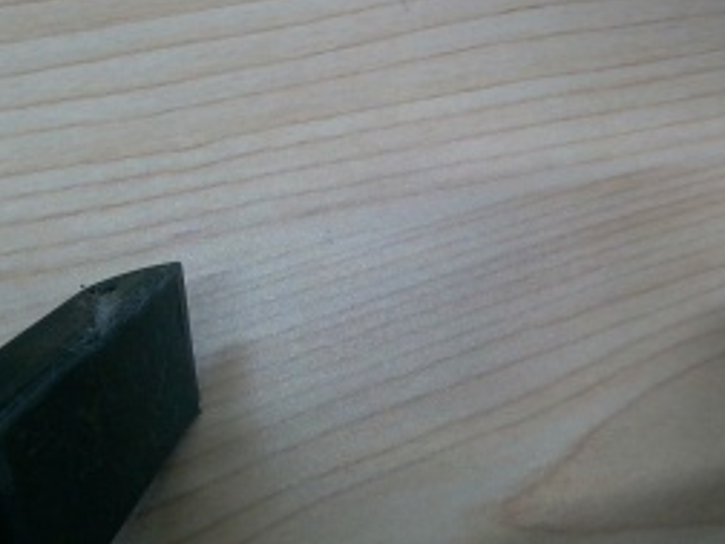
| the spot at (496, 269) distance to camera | 0.102 m |
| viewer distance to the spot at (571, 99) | 0.116 m |
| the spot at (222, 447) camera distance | 0.095 m |
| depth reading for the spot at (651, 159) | 0.108 m |
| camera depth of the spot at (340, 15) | 0.130 m |
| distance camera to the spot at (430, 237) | 0.106 m |
